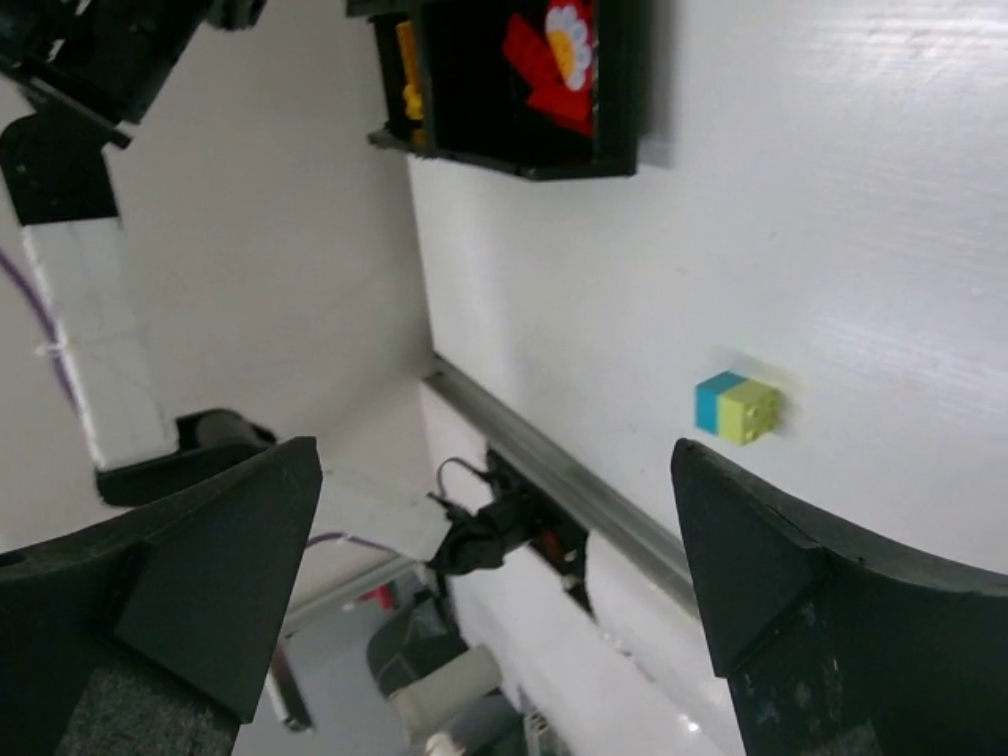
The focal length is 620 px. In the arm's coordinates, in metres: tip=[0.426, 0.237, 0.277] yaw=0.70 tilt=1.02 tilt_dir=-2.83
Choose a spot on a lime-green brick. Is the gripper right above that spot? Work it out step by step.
Lime-green brick: pixel (750, 405)
Spot straight below the gripper: (995, 251)
Error right in the image: about -0.086 m
Error up in the image: about -0.122 m
Image right, in the arm's axes = (cos(yaw), sin(yaw)) = (cos(0.70), sin(0.70)) = (0.765, 0.644)
Image up, in the arm's axes = (-sin(yaw), cos(yaw)) = (-0.644, 0.765)
Move = error right * image right + error up * image up = -0.086 * (0.765, 0.644) + (-0.122) * (-0.644, 0.765) = (0.013, -0.149) m
Goal = tip + move = (0.426, 0.237) + (0.013, -0.149) = (0.439, 0.088) m
Length of the move = sqrt(0.013^2 + (-0.149)^2) = 0.150 m
Lined up (within 0.02 m)? 0.150 >= 0.02, so no
